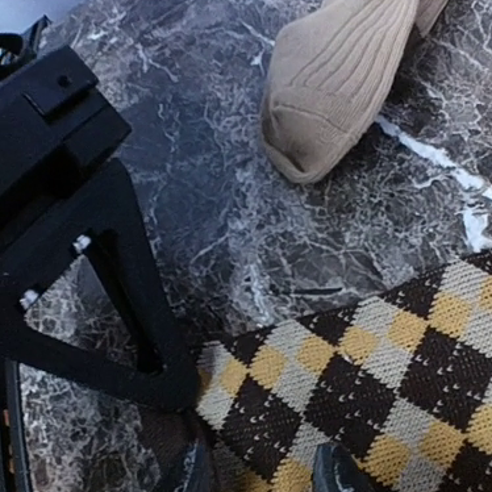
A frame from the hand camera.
Input: how far is the tan sock at pixel (346, 55) off the gripper centerline, left or right?
[1] left 3 centimeters
[2] right 3 centimeters
Output: 2
Input: how much do we translate the arm in the plane normal to the approach direction to target the argyle sock at pixel (471, 366)
[1] right 6 centimeters / up 0 centimeters
[2] left 6 centimeters / up 0 centimeters
Output: 1
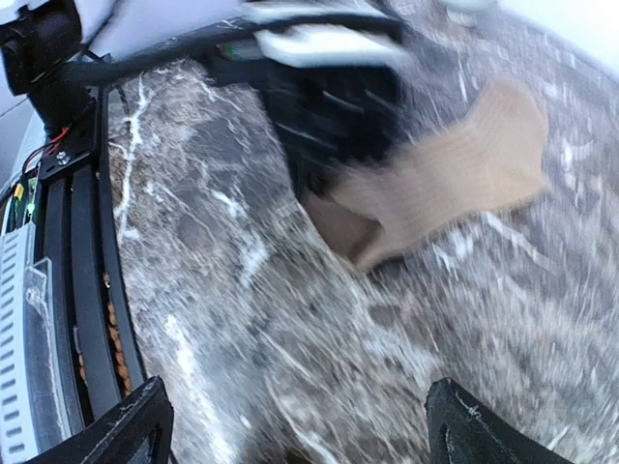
Input: how far is the sock at pixel (464, 164) off the gripper centerline, left or right?
[1] right 12 centimeters
[2] left 12 centimeters
Output: 1
